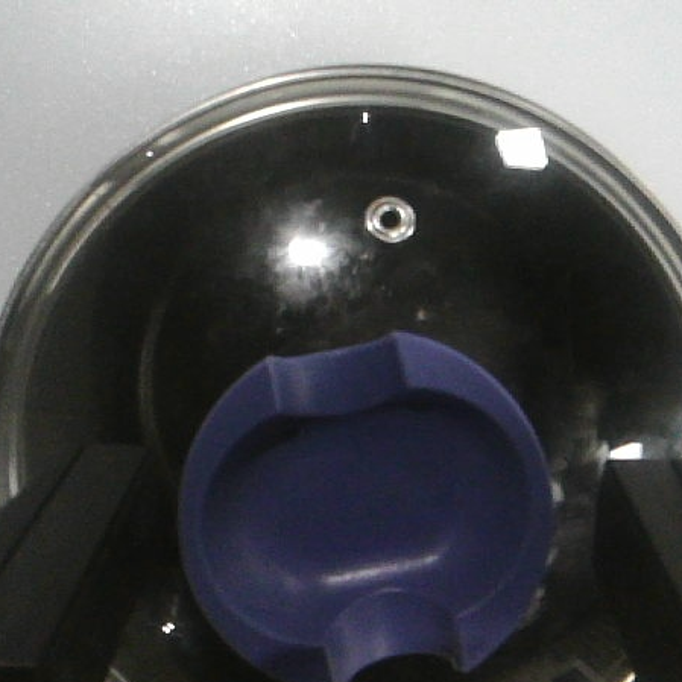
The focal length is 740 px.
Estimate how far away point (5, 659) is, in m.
0.070
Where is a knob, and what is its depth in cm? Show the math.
Pixel: (371, 517)
Edge pixels: (181, 552), (549, 480)
Size in the image = sqrt((549 - 181)^2 + (552 - 480)^2) = 375 px
True size ≈ 5.9 cm
Depth = focal length * true size / size in the image = 740 * 5.9 / 375 = 11.6 cm
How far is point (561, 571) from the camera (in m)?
0.175
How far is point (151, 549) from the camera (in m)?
0.109
